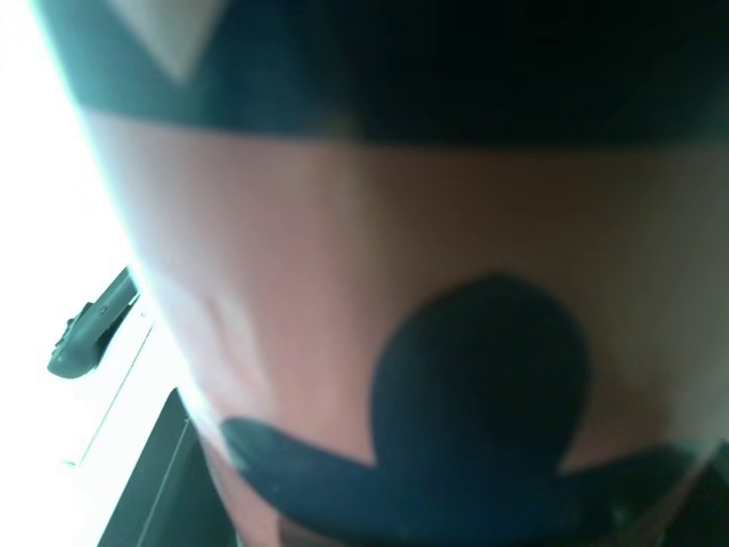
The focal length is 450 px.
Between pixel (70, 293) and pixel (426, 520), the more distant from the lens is pixel (70, 293).
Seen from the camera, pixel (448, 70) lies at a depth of 4.4 cm.
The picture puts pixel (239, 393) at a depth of 6.2 cm.
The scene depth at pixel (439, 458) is 5.9 cm.
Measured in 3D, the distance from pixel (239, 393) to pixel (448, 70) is 4.8 cm.
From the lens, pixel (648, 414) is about 6.3 cm away.
